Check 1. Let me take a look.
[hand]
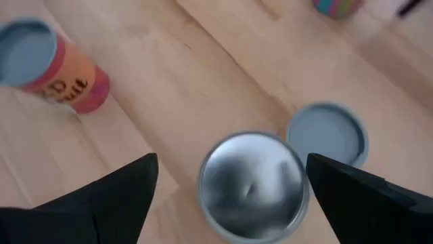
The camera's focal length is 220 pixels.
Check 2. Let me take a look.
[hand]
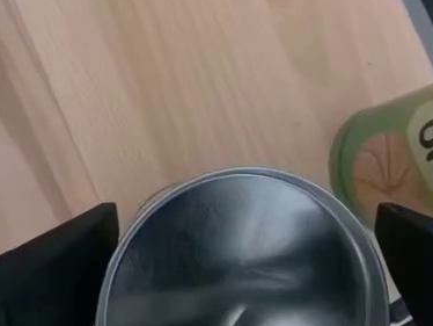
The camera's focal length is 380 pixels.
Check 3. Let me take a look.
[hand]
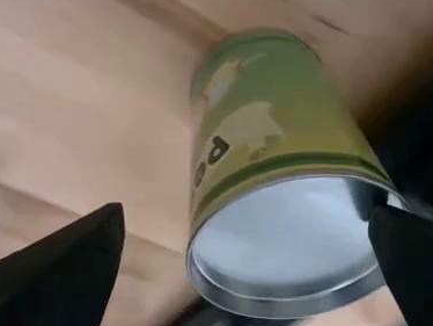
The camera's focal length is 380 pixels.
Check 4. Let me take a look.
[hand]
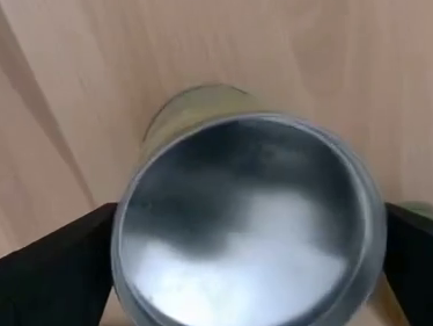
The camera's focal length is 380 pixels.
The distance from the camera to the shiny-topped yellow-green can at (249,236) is 9.6 centimetres.
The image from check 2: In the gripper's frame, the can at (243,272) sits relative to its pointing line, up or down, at 0.2 centimetres down.
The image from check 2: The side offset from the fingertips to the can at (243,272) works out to 0.4 centimetres left.
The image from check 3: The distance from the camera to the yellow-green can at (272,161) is 9.7 centimetres.
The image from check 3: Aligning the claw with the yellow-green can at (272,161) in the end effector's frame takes 0.3 centimetres right and 1.9 centimetres up.
